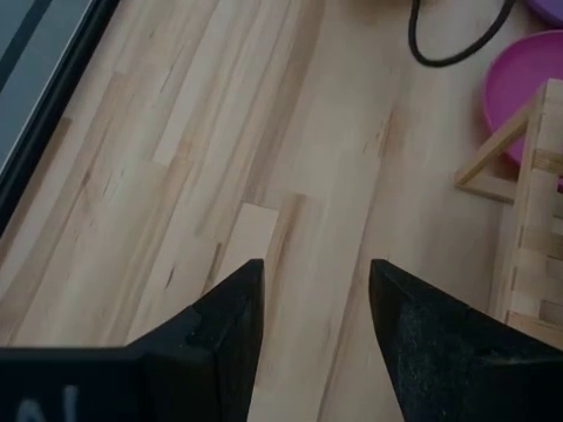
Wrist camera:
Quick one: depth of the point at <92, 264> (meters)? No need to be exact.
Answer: I'd estimate 0.41 m.
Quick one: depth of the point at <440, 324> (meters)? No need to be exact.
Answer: I'd estimate 0.07 m.
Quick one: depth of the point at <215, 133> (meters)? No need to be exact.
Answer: I'd estimate 0.45 m.
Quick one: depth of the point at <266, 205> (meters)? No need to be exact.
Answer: I'd estimate 0.42 m.
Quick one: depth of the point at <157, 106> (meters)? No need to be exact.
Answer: I'd estimate 0.46 m.
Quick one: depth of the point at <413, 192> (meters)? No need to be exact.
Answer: I'd estimate 0.41 m.
